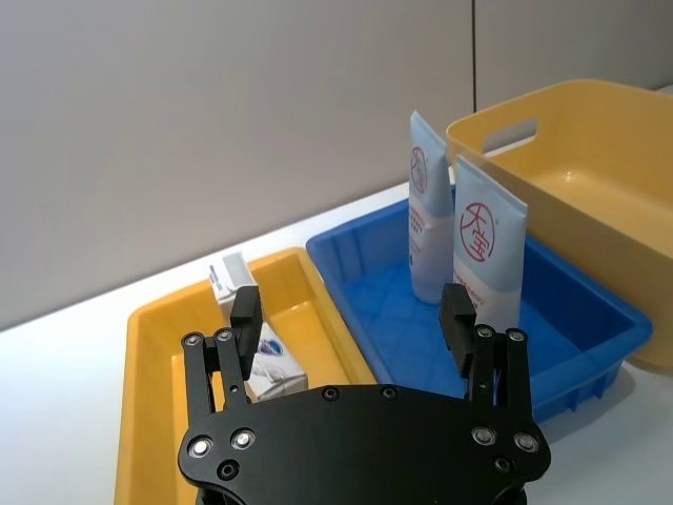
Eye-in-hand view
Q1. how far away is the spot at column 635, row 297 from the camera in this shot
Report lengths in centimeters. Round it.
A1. The camera is 28 cm from the spot at column 635, row 297.

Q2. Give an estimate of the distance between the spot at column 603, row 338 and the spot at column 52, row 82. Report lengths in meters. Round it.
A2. I'd say 0.54 m.

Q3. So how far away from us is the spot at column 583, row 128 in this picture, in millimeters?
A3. 444 mm or so.

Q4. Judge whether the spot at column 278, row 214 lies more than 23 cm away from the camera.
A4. yes

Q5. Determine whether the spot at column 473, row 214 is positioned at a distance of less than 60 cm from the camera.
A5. yes

